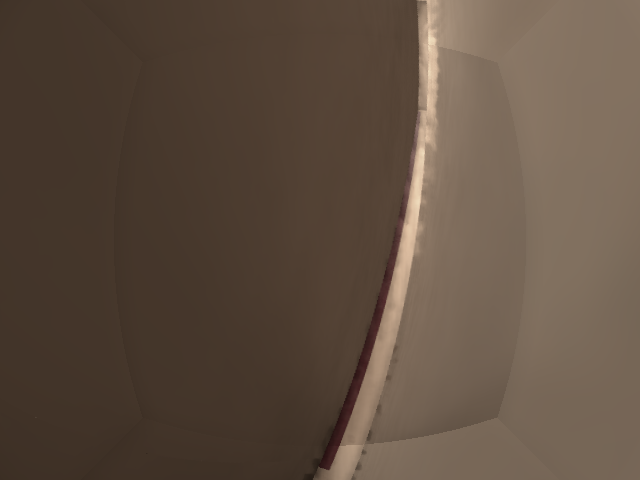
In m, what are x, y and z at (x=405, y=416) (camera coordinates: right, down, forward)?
(0.077, 0.158, 0.190)

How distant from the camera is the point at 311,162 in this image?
27.7 cm

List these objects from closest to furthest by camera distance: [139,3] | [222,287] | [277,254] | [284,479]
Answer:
[139,3]
[222,287]
[277,254]
[284,479]

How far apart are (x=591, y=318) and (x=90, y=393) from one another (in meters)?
0.17

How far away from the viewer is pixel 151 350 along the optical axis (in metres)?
0.12

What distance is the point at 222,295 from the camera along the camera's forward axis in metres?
0.17

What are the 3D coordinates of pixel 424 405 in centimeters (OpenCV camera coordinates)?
(6.7, 10.6, 13.6)

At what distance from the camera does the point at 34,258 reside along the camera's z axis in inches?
2.17

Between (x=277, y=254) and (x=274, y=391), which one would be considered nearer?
(x=277, y=254)

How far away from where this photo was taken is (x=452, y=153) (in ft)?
0.83

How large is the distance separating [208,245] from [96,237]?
7.5 centimetres

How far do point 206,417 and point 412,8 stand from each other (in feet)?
9.24

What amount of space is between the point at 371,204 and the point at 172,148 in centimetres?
60.3

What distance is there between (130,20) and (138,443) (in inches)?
8.90

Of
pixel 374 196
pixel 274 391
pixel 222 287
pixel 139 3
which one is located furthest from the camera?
pixel 374 196

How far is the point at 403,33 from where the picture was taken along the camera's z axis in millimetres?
990

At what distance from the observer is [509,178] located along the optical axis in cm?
7.7

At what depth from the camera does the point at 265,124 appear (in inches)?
7.27

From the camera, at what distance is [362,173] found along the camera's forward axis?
51.9 cm

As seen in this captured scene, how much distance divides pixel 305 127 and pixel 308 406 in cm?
49.1

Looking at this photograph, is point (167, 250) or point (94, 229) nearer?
point (94, 229)

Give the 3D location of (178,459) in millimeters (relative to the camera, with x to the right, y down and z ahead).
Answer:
(-108, 168, 130)

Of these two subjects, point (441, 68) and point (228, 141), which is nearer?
point (228, 141)
